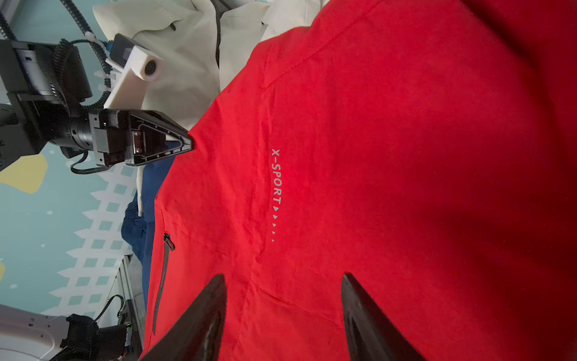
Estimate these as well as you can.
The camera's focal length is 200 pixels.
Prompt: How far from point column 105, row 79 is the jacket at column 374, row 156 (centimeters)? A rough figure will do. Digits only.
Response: 33

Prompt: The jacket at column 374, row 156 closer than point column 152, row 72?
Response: yes

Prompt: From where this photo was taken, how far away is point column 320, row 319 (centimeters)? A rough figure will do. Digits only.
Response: 17

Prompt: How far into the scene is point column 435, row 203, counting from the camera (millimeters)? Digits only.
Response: 124

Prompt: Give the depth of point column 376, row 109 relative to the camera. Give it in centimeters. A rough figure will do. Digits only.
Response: 14

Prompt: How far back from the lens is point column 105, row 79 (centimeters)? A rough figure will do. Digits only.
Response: 26

